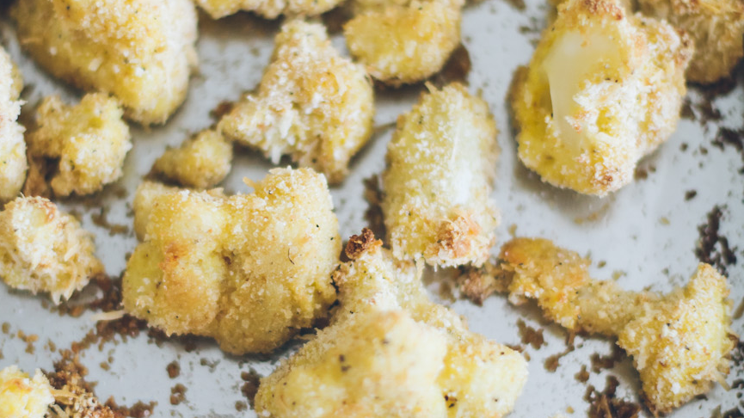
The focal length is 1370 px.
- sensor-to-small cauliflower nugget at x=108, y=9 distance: 12.2 inches.
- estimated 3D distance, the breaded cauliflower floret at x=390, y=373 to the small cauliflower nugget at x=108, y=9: 4.1 inches.
